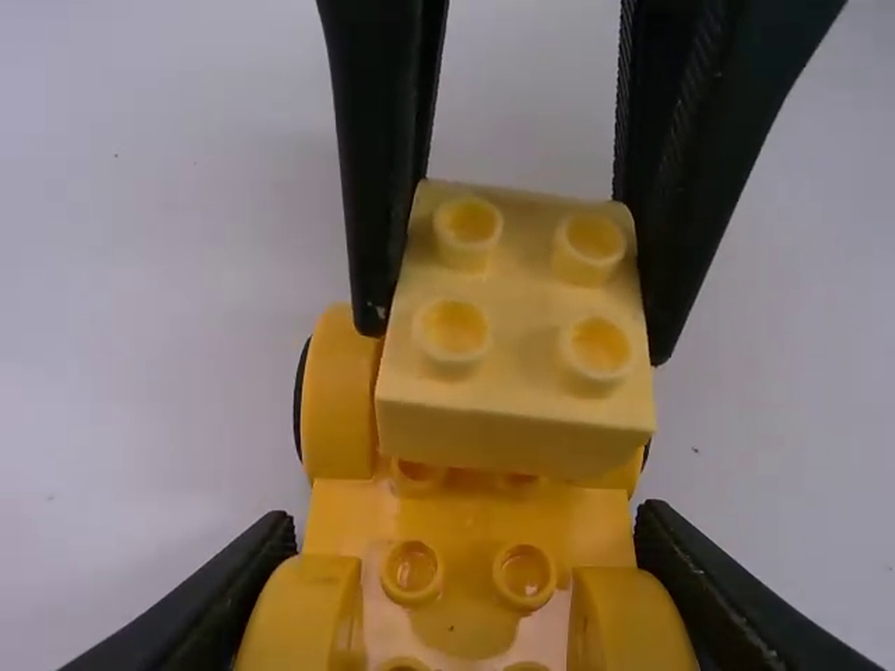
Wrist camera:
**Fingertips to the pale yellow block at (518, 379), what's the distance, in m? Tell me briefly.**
Measured at the fingertips, my distance to the pale yellow block at (518, 379) is 0.042 meters.

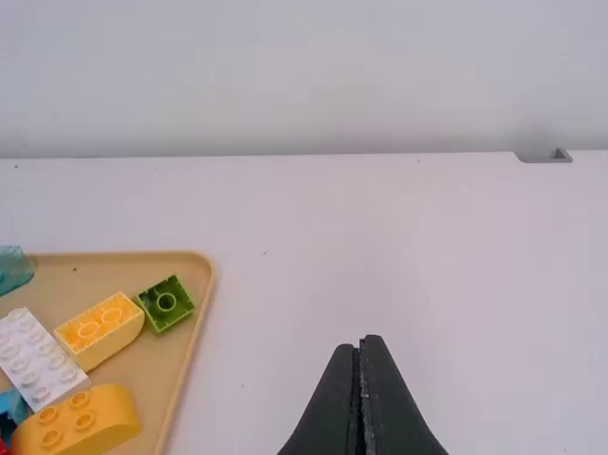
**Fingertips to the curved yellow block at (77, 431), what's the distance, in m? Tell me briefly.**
Measured at the fingertips, my distance to the curved yellow block at (77, 431) is 0.233 meters.

